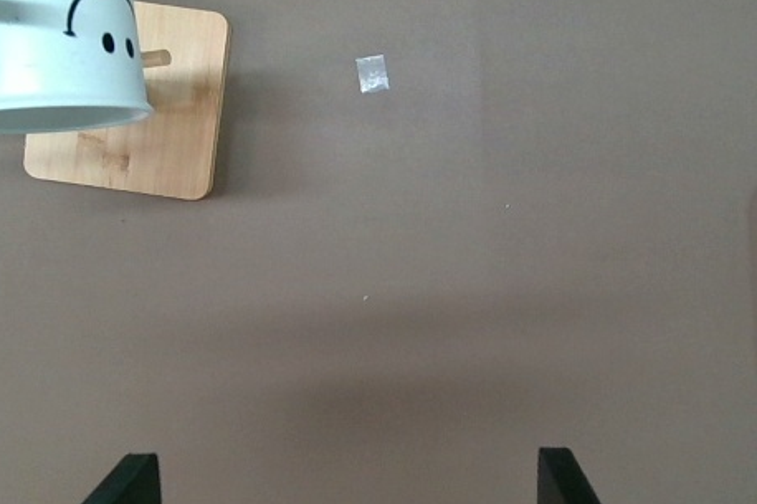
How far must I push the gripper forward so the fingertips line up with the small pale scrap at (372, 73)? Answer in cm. approximately 39.6 cm
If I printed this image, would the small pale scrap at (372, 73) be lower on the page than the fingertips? no
